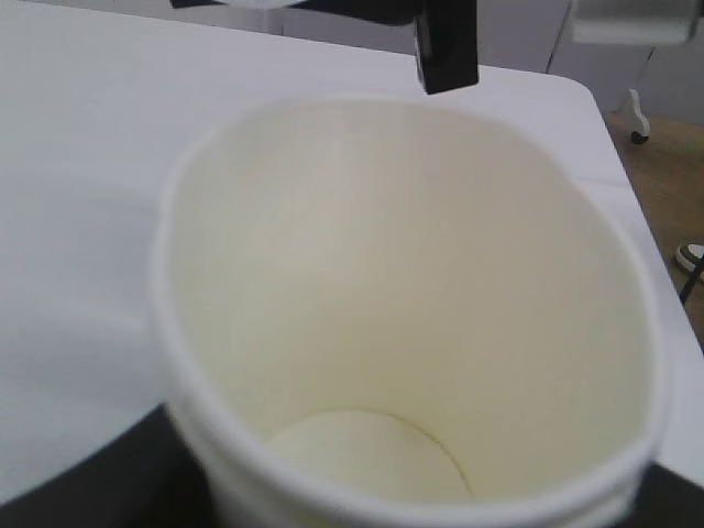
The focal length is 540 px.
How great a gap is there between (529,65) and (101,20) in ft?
4.682

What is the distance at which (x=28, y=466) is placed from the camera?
0.611 feet

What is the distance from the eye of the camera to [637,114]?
1.734 m

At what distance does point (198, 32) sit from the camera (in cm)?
47.8

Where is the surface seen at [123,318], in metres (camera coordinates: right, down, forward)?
(-0.100, 0.032, 0.238)

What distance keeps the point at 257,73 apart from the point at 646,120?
5.497ft

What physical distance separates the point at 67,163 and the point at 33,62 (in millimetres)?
144

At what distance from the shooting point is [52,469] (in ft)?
0.613

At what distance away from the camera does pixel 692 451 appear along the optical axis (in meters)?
0.210

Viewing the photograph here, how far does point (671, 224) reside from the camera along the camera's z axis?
1.447 m

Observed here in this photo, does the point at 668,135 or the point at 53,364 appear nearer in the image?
the point at 53,364

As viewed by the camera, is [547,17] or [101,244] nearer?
[101,244]

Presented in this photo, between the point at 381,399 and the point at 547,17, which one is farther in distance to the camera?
the point at 547,17

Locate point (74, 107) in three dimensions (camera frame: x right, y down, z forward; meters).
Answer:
(-0.185, -0.093, 0.364)

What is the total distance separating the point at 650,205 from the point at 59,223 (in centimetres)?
156.9

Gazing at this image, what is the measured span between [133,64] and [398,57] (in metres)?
0.217

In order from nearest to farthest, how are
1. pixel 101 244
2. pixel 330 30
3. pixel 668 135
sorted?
pixel 101 244
pixel 330 30
pixel 668 135

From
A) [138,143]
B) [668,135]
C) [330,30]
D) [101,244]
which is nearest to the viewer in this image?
[101,244]

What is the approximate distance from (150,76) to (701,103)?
6.257 feet

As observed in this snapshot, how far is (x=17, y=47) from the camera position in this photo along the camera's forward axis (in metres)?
0.420

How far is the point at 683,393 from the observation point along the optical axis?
0.231 m

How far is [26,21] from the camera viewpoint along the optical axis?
0.458 m

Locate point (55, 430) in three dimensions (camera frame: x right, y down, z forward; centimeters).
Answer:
(-10.7, 6.7, 19.7)
